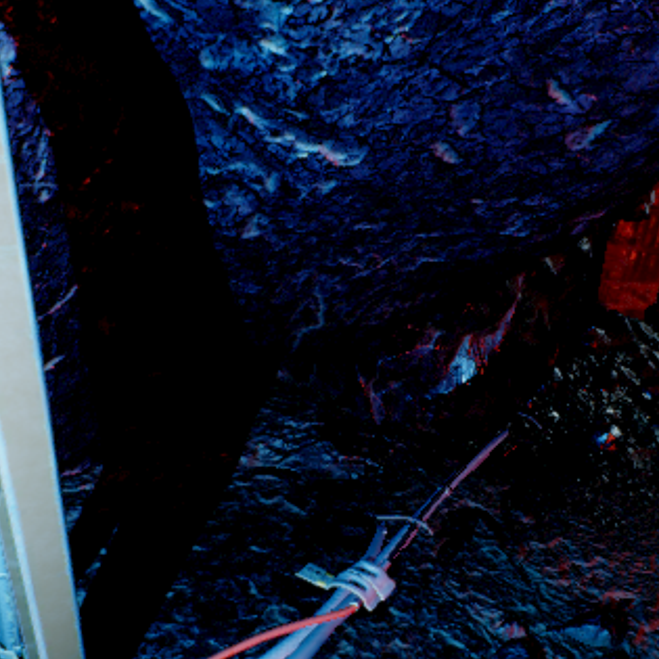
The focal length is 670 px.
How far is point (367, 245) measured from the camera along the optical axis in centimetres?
258

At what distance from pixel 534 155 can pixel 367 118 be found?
534mm

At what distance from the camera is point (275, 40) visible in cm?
162

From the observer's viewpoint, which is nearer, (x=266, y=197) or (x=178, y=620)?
(x=266, y=197)

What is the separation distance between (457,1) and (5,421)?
4.22ft

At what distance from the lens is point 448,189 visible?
220 centimetres

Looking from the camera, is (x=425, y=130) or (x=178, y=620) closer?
(x=425, y=130)

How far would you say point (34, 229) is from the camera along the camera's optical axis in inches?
87.8

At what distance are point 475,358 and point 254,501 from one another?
1.40 meters

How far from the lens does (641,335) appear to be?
17.5 feet

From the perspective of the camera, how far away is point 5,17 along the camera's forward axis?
1.83m

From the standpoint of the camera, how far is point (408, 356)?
358 centimetres

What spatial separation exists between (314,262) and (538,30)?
1.31m

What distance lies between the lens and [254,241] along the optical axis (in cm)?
251

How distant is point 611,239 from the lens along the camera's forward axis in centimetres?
541

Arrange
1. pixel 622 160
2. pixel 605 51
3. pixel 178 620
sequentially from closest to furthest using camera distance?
pixel 605 51 < pixel 622 160 < pixel 178 620

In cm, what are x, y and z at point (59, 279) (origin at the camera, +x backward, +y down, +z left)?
(-243, -14, 87)

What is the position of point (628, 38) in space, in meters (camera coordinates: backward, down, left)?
(-1.58, -0.65, -0.69)

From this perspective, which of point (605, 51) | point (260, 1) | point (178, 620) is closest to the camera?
point (260, 1)

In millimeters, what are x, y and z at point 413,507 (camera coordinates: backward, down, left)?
(-3322, 924, -441)

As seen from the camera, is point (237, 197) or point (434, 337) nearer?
point (237, 197)

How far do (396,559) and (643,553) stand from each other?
1286mm

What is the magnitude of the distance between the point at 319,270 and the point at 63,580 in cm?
146
